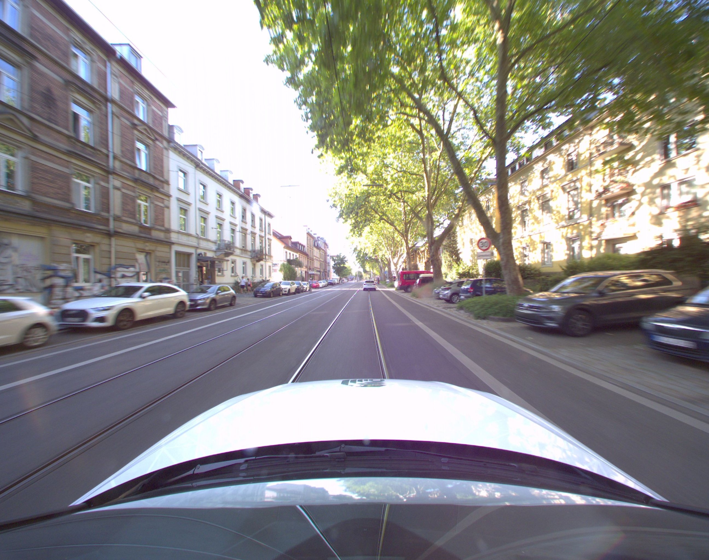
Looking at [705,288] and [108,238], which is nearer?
[705,288]

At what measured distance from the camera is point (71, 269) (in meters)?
13.6

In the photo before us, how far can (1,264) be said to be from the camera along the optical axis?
11134 mm

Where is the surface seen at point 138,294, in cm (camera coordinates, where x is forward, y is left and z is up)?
(1022, 853, -62)

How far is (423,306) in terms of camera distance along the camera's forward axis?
49.7ft

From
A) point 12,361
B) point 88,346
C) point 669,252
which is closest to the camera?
point 12,361

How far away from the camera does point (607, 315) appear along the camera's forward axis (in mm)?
6964

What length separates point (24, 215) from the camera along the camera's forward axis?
1159cm

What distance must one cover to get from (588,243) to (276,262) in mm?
45190

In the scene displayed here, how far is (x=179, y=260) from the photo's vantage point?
2198cm

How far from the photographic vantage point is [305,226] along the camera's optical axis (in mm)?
72607

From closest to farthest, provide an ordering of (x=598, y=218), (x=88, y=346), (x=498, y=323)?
1. (x=88, y=346)
2. (x=498, y=323)
3. (x=598, y=218)

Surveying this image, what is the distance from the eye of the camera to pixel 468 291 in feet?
46.6

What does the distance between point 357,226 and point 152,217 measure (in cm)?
1943

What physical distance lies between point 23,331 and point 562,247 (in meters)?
30.7

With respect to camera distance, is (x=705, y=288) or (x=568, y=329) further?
(x=568, y=329)

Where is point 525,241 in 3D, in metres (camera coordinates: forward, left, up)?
(27.73, -17.39, 3.87)

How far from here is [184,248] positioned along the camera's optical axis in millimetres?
22216

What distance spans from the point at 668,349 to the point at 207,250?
96.2 feet

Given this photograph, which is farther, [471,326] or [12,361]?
[471,326]

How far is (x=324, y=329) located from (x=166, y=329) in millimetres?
5835

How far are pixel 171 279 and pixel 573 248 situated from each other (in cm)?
3241

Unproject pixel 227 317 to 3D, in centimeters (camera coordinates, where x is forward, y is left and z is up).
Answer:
(1209, 600, -176)
